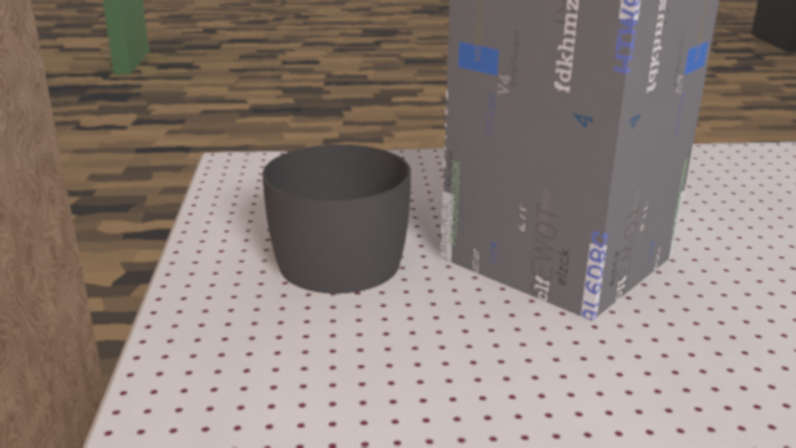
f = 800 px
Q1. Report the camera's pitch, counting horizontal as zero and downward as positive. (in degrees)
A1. Around 26°

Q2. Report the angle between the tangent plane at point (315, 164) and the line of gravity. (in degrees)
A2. Around 1°

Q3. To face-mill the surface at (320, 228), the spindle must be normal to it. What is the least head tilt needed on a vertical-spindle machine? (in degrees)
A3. Around 88°

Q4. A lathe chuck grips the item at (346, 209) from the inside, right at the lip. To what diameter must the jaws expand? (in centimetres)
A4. Around 5.5cm

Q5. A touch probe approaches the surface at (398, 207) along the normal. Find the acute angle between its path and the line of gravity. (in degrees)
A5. Around 88°

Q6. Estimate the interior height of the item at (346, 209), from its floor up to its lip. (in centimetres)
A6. Around 3.8cm

